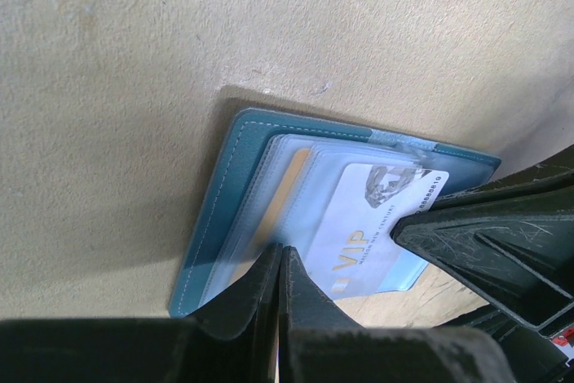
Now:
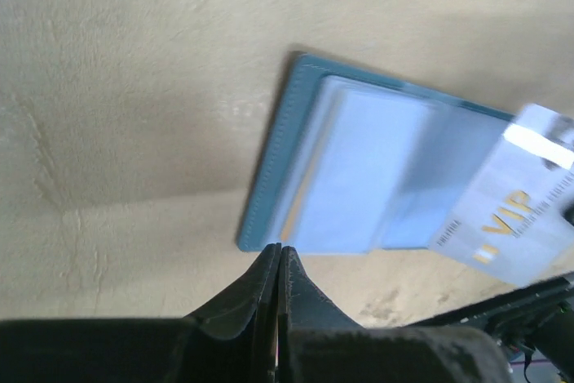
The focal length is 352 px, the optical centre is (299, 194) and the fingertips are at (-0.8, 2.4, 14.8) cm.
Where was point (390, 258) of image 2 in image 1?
[353, 302]
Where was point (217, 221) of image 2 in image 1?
[147, 292]
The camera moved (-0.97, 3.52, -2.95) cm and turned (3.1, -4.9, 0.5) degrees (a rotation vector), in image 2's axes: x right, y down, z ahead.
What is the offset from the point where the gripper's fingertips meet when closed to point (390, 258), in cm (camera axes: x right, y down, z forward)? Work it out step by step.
Same point in image 1: (353, 302)
Lens distortion: small
Without the rotation = (353, 302) rotated by (-3.1, 4.9, -0.5) degrees = (387, 325)
Disparity in y = 325 - 258 = 67 px
Pixels from centre = 325 - 194 = 131 px
Depth = (focal length * move down - pixels from centre * move ahead) / disparity = (352 * 3.52 - 131 * (-2.95)) / 67 = (1239.04 - (-386.45)) / 67 = 1625.49 / 67 = 24.3 cm
Right of the camera = (x - centre x) * depth / focal length = (390 - 299) * 24.3 / 352 = 6.3 cm
Down from the camera = (y - centre y) * depth / focal length = (258 - 194) * 24.3 / 352 = 4.4 cm
From the fingertips = (right, down, depth) - fingertips = (6.3, 4.4, 24.3) - (-0.8, 2.4, 14.8) = (7.1, 2.0, 9.5) cm
Between the fingers? no
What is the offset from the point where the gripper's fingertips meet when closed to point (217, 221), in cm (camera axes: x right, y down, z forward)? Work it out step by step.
Same point in image 1: (147, 292)
Lens distortion: small
Without the rotation = (147, 292) rotated by (-3.1, 4.9, -0.5) degrees = (180, 310)
Disparity in y = 310 - 221 = 89 px
Pixels from centre = 310 - 194 = 116 px
Depth = (focal length * move down - pixels from centre * move ahead) / disparity = (352 * 3.52 - 116 * (-2.95)) / 89 = (1239.04 - (-342.2)) / 89 = 1581.24 / 89 = 17.8 cm
Right of the camera = (x - centre x) * depth / focal length = (217 - 299) * 17.8 / 352 = -4.1 cm
Down from the camera = (y - centre y) * depth / focal length = (221 - 194) * 17.8 / 352 = 1.4 cm
From the fingertips = (right, down, depth) - fingertips = (-4.1, 1.4, 17.8) - (-0.8, 2.4, 14.8) = (-3.3, -1.0, 3.0) cm
Between the fingers? no
